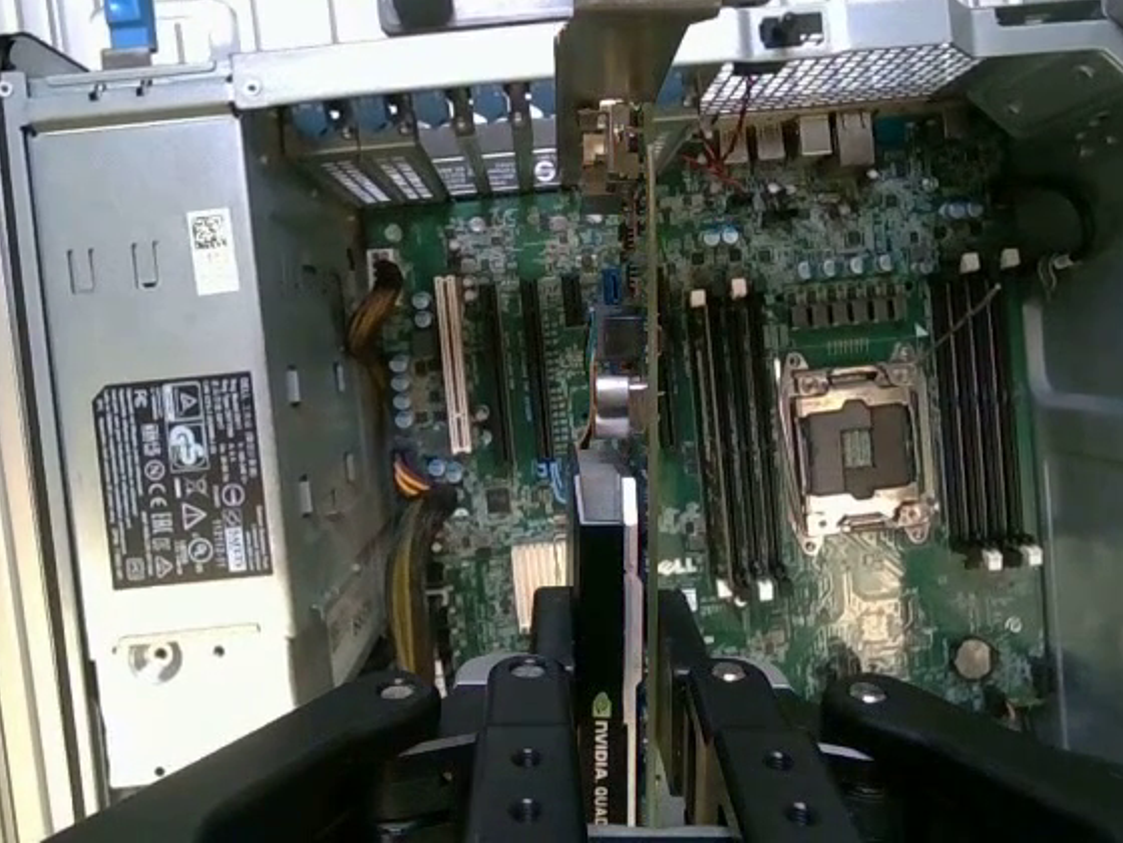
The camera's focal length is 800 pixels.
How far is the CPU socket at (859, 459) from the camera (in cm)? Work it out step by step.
True size ≈ 8.2 cm
Edge pixels: (851, 368), (866, 530)
Apparent size = √((866 − 851)² + (530 − 368)²) = 163 px
Distance = focal length × true size ÷ apparent size = 800 × 8.2 ÷ 163 = 40.2 cm
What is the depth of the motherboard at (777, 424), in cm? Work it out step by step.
True size ≈ 31.6 cm
Edge pixels: (396, 450), (1027, 408)
Apparent size = √((1027 − 396)² + (450 − 408)²) = 632 px
Distance = focal length × true size ÷ apparent size = 800 × 31.6 ÷ 632 = 40.0 cm
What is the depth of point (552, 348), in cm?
39.2
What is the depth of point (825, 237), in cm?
39.3
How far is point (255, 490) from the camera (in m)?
0.248
